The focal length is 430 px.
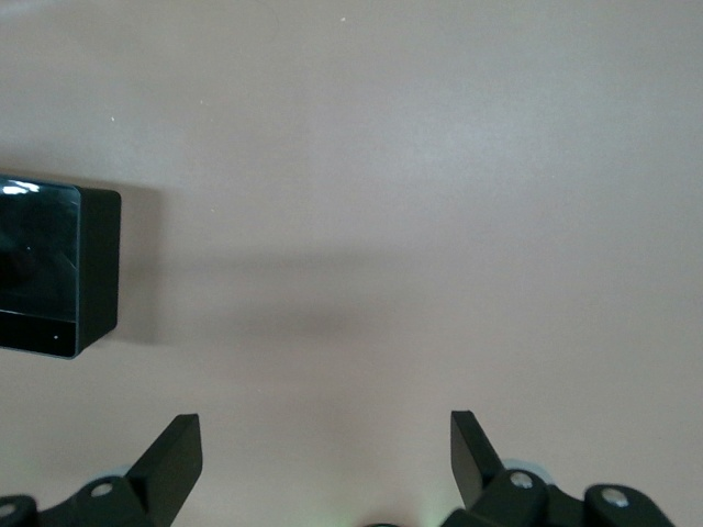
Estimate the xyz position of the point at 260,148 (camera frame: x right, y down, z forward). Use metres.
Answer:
(-0.135, -0.168, 0.613)

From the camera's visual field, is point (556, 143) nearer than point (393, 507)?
Yes

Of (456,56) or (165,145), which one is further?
(165,145)

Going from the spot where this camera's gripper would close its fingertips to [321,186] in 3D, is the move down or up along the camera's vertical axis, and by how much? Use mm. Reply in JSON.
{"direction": "up", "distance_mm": 174}

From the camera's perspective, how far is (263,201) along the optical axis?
24.68 inches

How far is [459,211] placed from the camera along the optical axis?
1.980 feet

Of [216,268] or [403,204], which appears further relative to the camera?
[216,268]

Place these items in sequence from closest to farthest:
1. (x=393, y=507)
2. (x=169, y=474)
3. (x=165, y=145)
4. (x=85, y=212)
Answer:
(x=169, y=474), (x=85, y=212), (x=165, y=145), (x=393, y=507)

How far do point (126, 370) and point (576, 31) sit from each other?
833 mm

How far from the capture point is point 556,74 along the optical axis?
560 mm

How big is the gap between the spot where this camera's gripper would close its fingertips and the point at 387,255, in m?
0.470

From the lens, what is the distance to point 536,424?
25.54 inches

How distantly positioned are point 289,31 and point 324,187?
0.713 ft

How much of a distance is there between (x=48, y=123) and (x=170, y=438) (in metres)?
0.696

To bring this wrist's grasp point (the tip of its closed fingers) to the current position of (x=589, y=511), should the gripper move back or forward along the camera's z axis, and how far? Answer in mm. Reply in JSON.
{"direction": "back", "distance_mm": 69}

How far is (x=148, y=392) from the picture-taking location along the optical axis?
0.701 m

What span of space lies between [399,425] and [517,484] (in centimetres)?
60.4

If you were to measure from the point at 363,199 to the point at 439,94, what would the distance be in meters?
0.176

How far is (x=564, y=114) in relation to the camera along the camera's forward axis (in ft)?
1.863

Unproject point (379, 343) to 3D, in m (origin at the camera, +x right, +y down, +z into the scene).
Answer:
(0.038, 0.119, 0.649)

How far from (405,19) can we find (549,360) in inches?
20.68

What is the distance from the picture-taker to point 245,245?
0.641 metres

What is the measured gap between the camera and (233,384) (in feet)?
2.245

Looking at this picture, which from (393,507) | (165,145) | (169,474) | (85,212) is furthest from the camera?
(393,507)

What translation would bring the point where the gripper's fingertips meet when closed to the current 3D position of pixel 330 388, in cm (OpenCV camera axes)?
(-2.7, 13.4, 50.6)

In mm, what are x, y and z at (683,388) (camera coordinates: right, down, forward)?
(483, 180, 618)

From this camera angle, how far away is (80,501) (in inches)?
3.95
